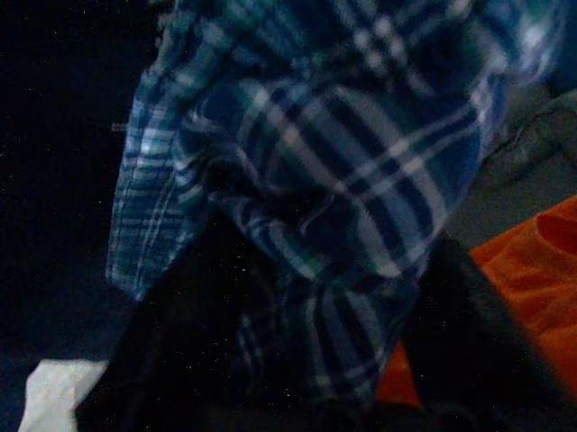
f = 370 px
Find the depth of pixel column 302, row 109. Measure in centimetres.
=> 6.5cm
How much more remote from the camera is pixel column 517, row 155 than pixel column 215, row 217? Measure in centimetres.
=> 46.5cm
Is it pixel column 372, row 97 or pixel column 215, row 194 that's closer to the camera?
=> pixel column 372, row 97
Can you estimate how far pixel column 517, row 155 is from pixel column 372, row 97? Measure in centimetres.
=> 58.7cm
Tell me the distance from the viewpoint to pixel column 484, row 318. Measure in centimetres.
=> 6.1cm
